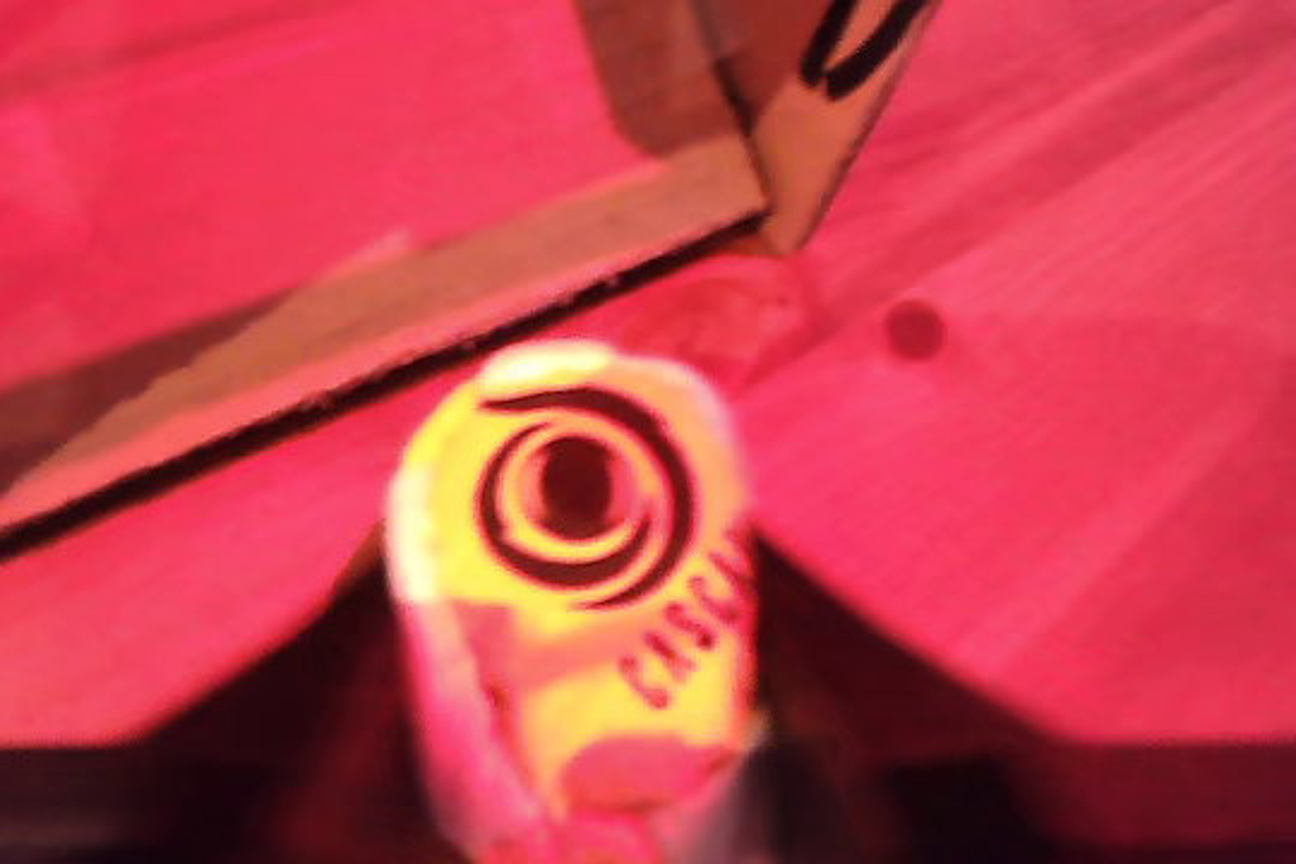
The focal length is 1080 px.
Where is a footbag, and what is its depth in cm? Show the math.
Position in the image: (574, 603)
Edge pixels: (398, 612), (755, 594)
Apparent size = √((755 − 398)² + (612 − 594)²) = 357 px
Physical size ≈ 3.2 cm
Depth = focal length × physical size ÷ apparent size = 1080 × 3.2 ÷ 357 = 9.7 cm
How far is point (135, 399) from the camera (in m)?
0.138
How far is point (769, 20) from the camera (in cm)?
16.1
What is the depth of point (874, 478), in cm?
16.2
